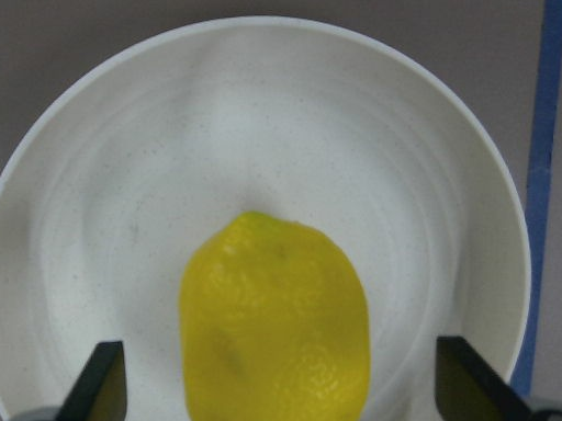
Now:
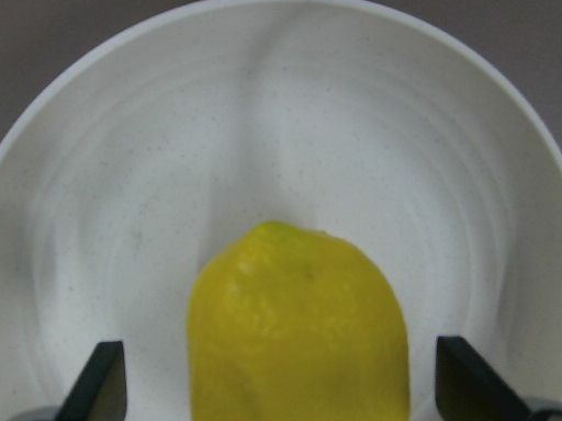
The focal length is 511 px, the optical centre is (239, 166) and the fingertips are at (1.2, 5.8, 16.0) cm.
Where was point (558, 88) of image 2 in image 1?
[501, 98]
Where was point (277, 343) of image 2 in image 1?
[255, 310]
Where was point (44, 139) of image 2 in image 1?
[53, 144]
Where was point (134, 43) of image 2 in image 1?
[133, 60]
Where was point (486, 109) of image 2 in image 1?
[437, 117]
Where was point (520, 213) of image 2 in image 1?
[470, 207]
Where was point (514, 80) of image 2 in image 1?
[463, 92]
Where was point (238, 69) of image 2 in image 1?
[223, 82]
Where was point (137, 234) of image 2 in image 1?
[134, 227]
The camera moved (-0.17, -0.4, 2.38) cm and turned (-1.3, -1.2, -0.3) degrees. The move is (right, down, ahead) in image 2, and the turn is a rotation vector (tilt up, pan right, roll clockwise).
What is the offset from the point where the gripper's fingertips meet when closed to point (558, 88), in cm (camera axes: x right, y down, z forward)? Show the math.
Same point in image 1: (501, 98)
Lens distortion: small
Corrected for the turn = (501, 98) rotated by (1.3, 1.2, 0.3) degrees = (516, 87)
Parallax in x = 516 - 558 = -42 px
Pixels from centre = 516 - 239 = 277 px
Depth = (focal length * move right - pixels from centre * move ahead) / parallax = (511 * (-0.17) - 277 * 2.38) / (-42) = (-86.87 - 659.26) / (-42) = -746.13 / (-42) = 17.8 cm
Right of the camera = (x - centre x) * depth / focal length = (558 - 239) * 17.8 / 511 = 11.1 cm
Down from the camera = (y - centre y) * depth / focal length = (88 - 166) * 17.8 / 511 = -2.7 cm
From the fingertips = (right, down, depth) - fingertips = (11.1, -2.7, 17.8) - (1.2, 5.8, 16.0) = (9.9, -8.5, 1.8) cm
Is that point where the fingertips would close? no
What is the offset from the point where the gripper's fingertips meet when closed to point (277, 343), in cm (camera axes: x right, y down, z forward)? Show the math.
Same point in image 1: (255, 310)
Lens distortion: small
Corrected for the turn = (255, 310) rotated by (1.3, 1.2, 0.3) degrees = (265, 298)
Parallax in y = 298 - 343 = -45 px
Pixels from centre = 298 - 166 = 132 px
Depth = (focal length * move down - pixels from centre * move ahead) / parallax = (511 * (-0.4) - 132 * 2.38) / (-45) = (-204.4 - 314.16) / (-45) = -518.56 / (-45) = 11.5 cm
Right of the camera = (x - centre x) * depth / focal length = (277 - 239) * 11.5 / 511 = 0.9 cm
Down from the camera = (y - centre y) * depth / focal length = (343 - 166) * 11.5 / 511 = 4.0 cm
From the fingertips = (right, down, depth) - fingertips = (0.9, 4.0, 11.5) - (1.2, 5.8, 16.0) = (-0.3, -1.8, -4.5) cm
Is that point where the fingertips would close? no
